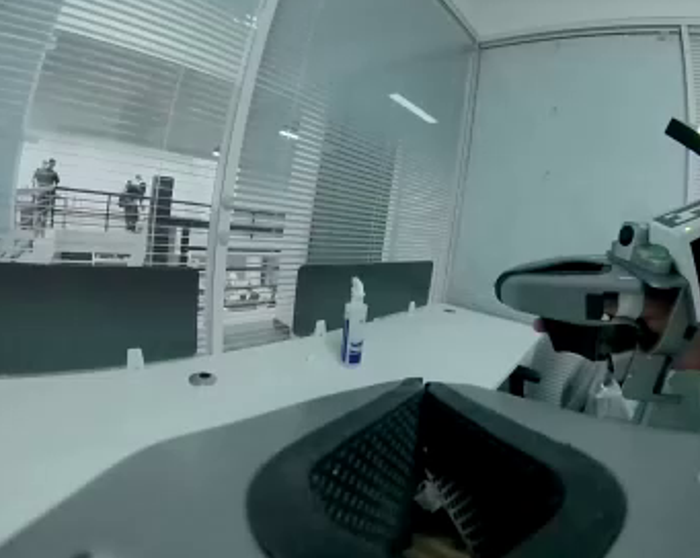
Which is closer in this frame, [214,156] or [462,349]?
[214,156]

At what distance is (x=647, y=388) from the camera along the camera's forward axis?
0.567 ft

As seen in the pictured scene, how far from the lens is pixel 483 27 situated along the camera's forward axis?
1.335 m

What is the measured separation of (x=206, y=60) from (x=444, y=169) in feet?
3.724

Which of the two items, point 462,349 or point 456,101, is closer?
point 462,349

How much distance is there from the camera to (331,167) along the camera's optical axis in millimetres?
1006

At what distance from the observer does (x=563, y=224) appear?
1.170m

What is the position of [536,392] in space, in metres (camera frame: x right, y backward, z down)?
(0.711, -1.065, 0.479)

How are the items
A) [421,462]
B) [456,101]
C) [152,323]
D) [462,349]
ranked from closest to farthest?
[421,462], [152,323], [462,349], [456,101]

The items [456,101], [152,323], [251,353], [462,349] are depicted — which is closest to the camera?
[152,323]

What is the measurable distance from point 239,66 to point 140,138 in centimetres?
32.2

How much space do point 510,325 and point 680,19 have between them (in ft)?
5.625

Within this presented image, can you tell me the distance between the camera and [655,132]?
2.671 feet

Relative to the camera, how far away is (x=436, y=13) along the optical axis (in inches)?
44.00

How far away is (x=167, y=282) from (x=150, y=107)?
0.413m

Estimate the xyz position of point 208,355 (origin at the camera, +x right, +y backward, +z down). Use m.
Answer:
(-0.395, -0.863, 0.216)

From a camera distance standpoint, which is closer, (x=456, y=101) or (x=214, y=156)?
(x=214, y=156)

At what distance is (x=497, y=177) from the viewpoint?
1.383 meters

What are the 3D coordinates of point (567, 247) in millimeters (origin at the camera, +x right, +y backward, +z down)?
(971, -1168, -122)

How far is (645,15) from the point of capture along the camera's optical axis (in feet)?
2.330

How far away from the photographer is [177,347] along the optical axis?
787 millimetres

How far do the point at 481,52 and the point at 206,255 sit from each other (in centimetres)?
173.4

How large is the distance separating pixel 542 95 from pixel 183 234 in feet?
5.313
